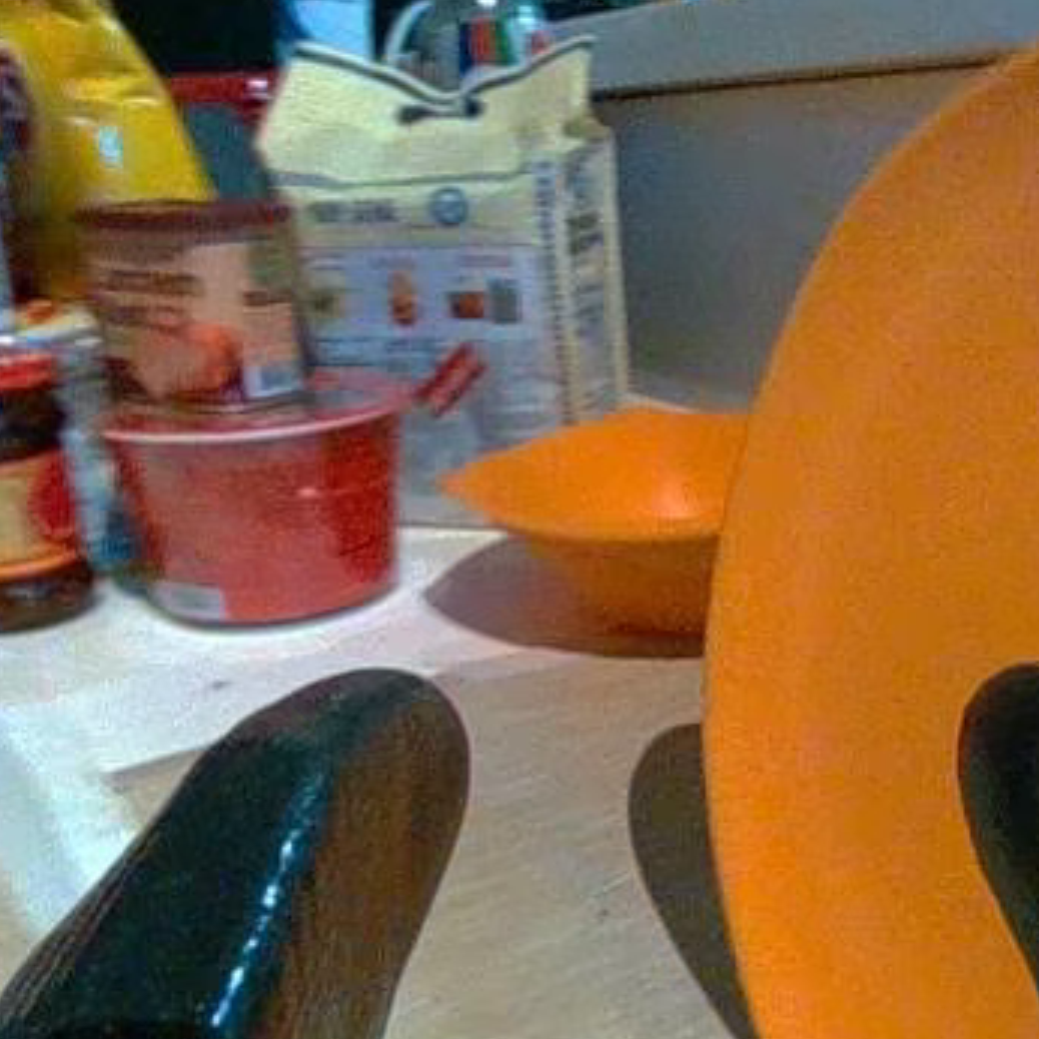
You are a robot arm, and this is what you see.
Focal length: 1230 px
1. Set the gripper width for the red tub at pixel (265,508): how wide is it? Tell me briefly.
Around 10.4 cm across.
